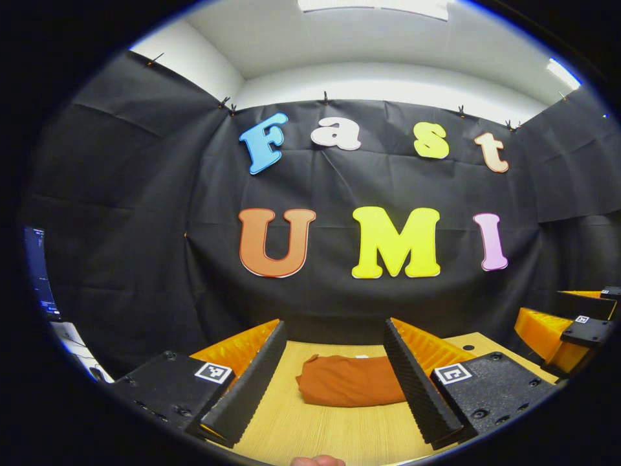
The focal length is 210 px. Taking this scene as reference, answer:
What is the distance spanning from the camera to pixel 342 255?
0.73 m

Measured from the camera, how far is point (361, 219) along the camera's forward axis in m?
0.73

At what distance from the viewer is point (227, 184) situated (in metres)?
0.84

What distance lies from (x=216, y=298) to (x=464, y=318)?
105.1 centimetres

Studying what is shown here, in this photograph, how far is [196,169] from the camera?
0.82 metres

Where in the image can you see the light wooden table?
(309, 431)

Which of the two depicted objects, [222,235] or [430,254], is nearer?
[430,254]

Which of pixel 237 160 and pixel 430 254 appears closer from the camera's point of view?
pixel 430 254

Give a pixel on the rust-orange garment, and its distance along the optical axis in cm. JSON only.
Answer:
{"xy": [346, 388], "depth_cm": 37.6}

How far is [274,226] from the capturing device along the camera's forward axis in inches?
30.76

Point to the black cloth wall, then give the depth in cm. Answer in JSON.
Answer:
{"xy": [342, 297], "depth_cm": 70.0}

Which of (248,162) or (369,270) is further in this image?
(248,162)

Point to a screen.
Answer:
[39, 272]

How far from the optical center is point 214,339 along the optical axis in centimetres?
75.5

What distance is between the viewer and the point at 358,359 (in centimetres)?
54.0

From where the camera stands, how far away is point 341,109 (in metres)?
0.83

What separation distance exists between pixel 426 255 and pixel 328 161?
22.30 inches

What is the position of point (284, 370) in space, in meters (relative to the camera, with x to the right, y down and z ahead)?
(-0.096, 0.468, 0.495)

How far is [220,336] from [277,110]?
124.4cm

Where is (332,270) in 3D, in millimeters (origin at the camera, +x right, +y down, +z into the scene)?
(76, 151, 723)

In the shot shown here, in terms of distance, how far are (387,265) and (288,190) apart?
49.6 cm
